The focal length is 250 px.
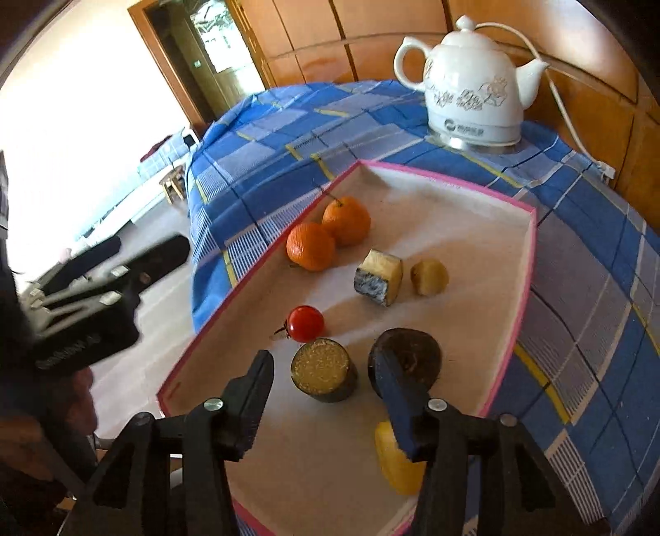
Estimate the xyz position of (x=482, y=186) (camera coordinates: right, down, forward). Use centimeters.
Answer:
(17.0, -11.1, 22.0)

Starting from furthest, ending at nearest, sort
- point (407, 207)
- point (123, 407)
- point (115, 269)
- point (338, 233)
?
point (123, 407), point (407, 207), point (338, 233), point (115, 269)

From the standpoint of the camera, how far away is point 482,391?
0.123 metres

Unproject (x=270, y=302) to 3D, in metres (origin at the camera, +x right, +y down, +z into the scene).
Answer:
(-0.045, 0.012, 0.207)

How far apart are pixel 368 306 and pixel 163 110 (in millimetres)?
2798

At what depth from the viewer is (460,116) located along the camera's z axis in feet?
0.760

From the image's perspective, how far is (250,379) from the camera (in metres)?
0.088

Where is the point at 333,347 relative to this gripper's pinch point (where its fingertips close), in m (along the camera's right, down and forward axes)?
(0.004, -0.003, 0.013)

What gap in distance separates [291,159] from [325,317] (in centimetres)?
26.8

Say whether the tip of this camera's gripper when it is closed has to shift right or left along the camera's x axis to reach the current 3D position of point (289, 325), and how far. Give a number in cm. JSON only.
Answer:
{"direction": "left", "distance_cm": 2.4}

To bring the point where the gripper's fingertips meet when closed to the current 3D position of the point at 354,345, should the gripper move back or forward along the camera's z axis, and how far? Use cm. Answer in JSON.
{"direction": "forward", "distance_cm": 3.9}

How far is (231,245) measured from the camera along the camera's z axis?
0.272 m

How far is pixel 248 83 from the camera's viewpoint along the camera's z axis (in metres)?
2.914

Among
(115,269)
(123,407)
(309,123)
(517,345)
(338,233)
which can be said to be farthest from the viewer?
(123,407)

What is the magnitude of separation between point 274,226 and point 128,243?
219.5 centimetres

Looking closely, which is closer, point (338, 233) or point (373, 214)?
point (338, 233)

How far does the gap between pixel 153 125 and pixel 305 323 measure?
9.185 ft

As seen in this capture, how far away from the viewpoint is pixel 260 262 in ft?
0.660

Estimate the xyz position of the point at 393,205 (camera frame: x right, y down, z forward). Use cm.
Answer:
(6.7, -8.0, 23.1)

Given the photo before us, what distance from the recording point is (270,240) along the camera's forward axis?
0.253 metres

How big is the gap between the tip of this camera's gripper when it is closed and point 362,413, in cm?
4.8

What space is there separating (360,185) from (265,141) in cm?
31.7

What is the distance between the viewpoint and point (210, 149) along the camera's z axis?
556 mm

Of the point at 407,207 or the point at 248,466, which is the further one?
the point at 407,207

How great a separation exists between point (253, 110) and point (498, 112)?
0.709 meters

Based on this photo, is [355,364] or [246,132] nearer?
[355,364]

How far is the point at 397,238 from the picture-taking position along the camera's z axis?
8.20 inches
